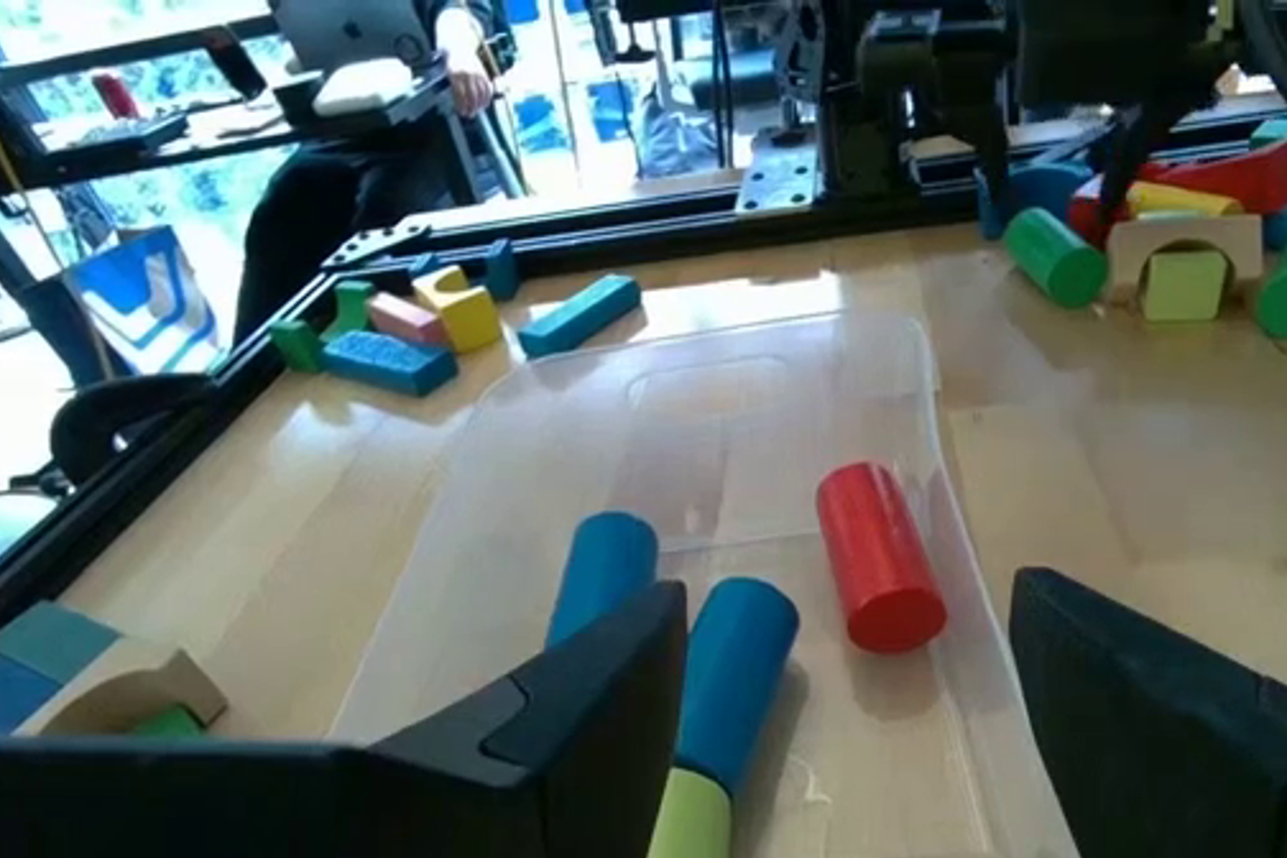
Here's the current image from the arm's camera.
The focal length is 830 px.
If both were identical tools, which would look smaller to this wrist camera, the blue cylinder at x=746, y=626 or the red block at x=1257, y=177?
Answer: The red block
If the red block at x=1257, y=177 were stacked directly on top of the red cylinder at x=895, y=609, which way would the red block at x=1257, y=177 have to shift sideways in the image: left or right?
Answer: Left
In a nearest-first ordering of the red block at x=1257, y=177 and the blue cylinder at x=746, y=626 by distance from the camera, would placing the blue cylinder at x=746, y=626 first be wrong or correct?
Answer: Correct
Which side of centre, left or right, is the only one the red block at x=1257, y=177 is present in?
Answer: Right
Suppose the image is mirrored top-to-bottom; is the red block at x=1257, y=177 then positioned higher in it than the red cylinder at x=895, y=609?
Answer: No
